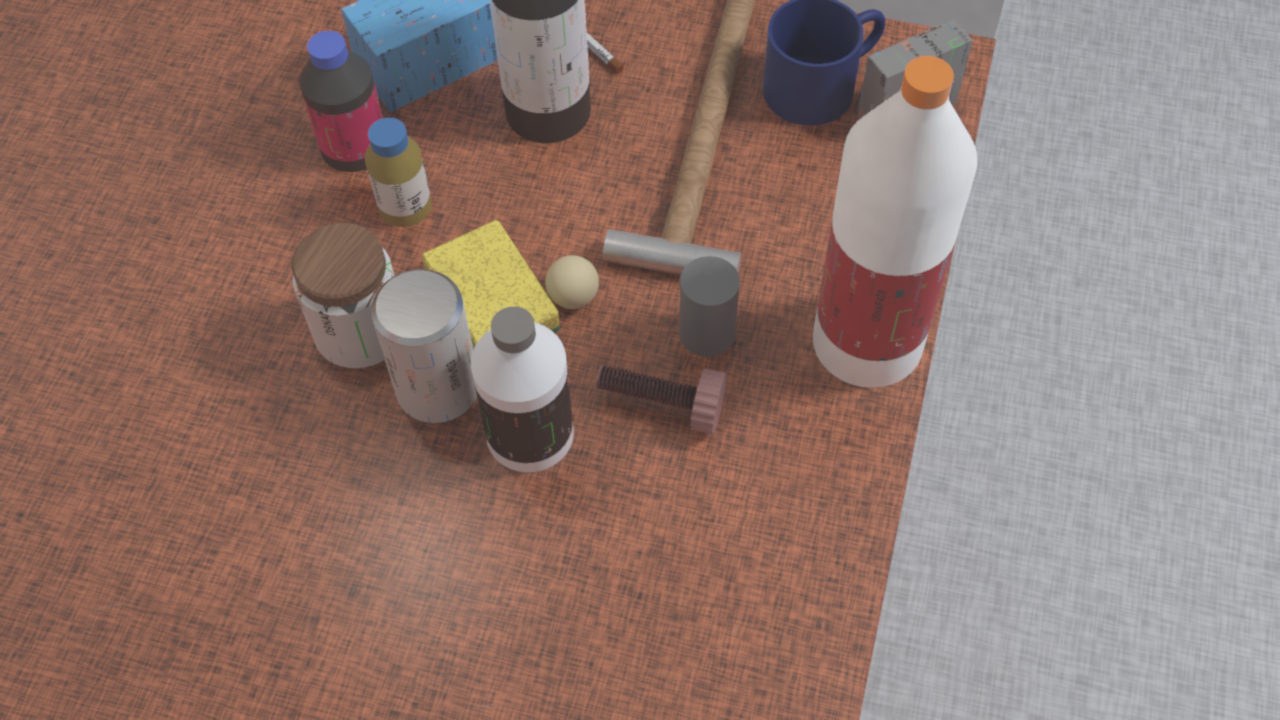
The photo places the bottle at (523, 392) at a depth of 101.7 cm.
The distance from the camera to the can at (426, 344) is 103.4 cm.
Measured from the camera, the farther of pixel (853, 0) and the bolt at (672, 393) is pixel (853, 0).
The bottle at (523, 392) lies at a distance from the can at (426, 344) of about 7.9 cm.
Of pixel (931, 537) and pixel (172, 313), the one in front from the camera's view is pixel (172, 313).
